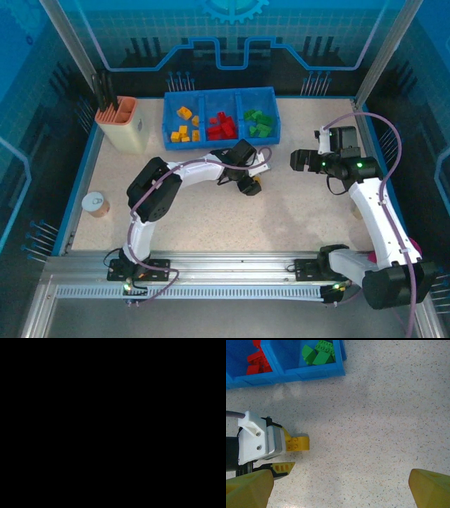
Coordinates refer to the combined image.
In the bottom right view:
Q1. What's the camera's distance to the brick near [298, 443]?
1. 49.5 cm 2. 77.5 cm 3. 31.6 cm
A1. 3

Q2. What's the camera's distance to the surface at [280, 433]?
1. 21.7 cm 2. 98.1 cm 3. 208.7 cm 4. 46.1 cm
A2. 1

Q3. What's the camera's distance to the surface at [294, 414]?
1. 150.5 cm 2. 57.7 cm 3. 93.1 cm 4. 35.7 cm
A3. 4

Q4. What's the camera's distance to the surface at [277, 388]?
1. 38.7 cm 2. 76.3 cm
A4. 1

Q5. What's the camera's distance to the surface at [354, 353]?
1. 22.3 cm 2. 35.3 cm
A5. 2

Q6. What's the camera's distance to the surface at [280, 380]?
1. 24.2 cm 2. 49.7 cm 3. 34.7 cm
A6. 3

